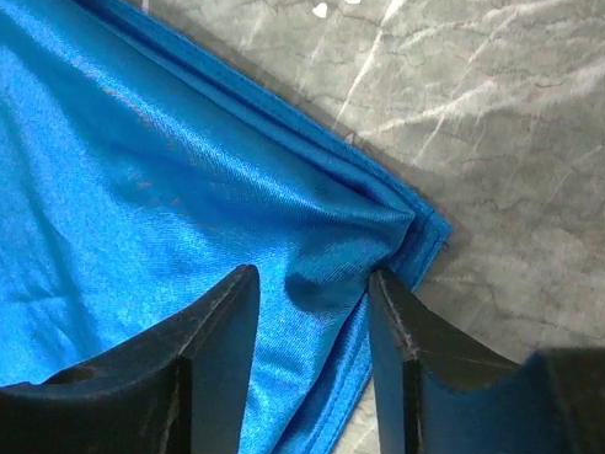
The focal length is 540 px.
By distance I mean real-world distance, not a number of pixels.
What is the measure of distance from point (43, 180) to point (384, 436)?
182 millimetres

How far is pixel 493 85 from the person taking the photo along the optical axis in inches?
4.79

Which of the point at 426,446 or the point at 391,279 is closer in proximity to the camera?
the point at 426,446

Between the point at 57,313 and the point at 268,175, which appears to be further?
the point at 57,313

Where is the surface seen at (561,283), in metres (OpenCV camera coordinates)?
(0.062, 0.014, 0.125)

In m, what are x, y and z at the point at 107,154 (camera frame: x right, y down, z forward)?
(-0.071, -0.027, 0.199)

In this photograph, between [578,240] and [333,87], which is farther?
[333,87]

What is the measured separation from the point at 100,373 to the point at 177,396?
0.012m

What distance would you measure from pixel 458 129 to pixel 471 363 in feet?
0.233

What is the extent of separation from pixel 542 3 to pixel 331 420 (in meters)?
0.135

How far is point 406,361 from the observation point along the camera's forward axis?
0.079m

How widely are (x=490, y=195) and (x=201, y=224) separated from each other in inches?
3.78

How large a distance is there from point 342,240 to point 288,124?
0.037 metres

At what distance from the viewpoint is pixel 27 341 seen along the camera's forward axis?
282 mm

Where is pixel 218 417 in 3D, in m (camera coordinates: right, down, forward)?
(-0.016, 0.035, 0.102)

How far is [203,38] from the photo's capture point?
168mm

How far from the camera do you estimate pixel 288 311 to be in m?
0.166

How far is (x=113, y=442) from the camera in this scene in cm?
5.5

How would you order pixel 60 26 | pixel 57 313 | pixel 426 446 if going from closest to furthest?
pixel 426 446, pixel 60 26, pixel 57 313

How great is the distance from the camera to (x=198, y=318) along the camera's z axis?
105mm

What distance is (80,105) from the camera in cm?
19.6

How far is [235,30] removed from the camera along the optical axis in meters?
0.160

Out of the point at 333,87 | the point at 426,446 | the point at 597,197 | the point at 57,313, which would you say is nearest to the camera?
the point at 426,446
